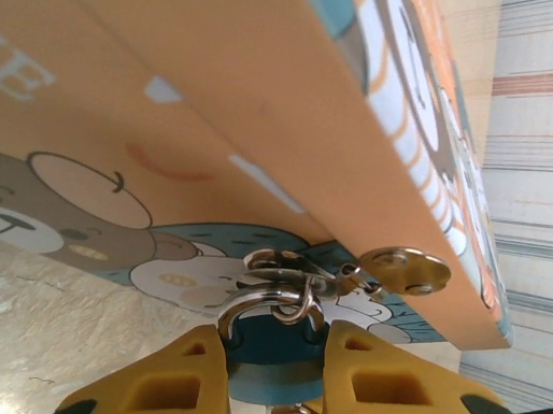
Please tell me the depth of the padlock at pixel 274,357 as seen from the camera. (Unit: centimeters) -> 8.1 centimeters
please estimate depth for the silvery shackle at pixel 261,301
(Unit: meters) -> 0.076 meters
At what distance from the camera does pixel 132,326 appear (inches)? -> 5.8 inches
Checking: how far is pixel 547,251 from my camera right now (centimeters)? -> 55.8 centimeters
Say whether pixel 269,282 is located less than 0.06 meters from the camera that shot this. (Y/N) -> N
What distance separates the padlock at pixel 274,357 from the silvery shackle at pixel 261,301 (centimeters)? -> 1.3 centimeters
